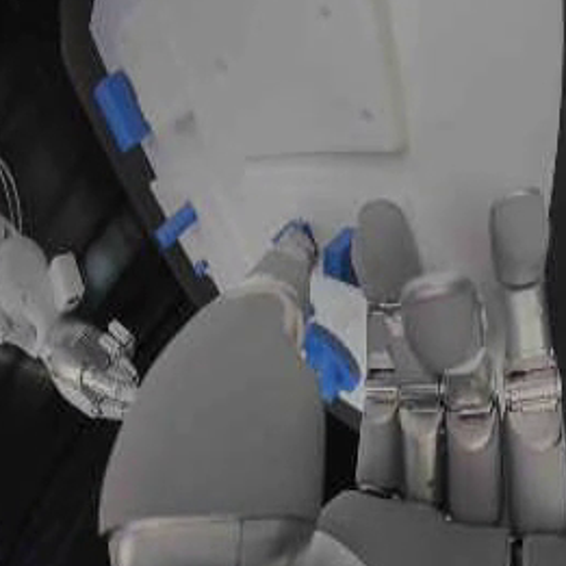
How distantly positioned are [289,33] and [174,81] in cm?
11.3

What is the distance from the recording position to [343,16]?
80 mm

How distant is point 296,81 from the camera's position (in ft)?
0.360

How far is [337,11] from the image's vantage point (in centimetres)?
8.1

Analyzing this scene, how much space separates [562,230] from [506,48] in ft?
0.174

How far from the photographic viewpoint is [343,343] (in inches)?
8.63

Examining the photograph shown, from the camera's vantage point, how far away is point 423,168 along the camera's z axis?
0.098 m

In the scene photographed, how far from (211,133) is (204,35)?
0.053m

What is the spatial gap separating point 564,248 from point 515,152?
1.38 inches

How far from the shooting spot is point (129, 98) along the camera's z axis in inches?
9.20

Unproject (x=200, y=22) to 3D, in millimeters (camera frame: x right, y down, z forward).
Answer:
(-46, -103, 129)

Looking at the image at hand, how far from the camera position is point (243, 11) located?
107 mm

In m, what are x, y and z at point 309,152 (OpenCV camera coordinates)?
(0.011, -0.049, 0.136)

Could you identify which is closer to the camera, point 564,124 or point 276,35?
point 564,124

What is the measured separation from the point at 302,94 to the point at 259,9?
0.109 feet

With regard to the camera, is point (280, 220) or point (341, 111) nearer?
point (341, 111)

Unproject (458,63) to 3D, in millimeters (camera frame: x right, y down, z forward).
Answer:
(48, -54, 69)

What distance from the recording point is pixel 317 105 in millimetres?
109

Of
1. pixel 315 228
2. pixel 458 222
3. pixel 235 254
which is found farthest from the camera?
pixel 235 254

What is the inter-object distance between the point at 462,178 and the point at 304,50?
0.068 meters

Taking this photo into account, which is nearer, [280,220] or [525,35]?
[525,35]

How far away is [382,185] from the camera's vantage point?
0.376 feet

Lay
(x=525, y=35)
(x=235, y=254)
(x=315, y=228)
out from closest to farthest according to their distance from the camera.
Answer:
(x=525, y=35) < (x=315, y=228) < (x=235, y=254)
